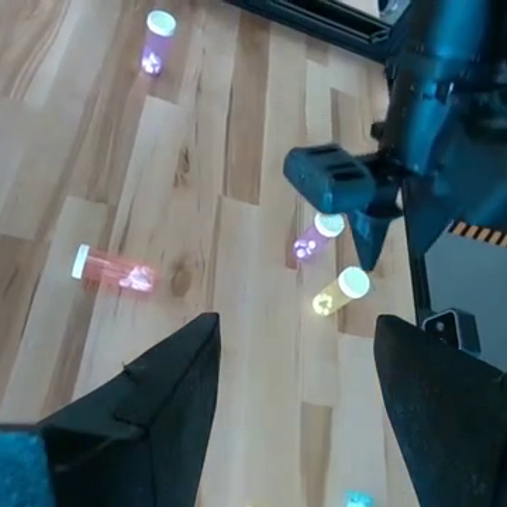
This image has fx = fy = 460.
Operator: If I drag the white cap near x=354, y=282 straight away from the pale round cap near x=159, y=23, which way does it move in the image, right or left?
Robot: right
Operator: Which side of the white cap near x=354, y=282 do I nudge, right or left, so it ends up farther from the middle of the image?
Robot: left
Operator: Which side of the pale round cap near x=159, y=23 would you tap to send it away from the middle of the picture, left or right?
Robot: right
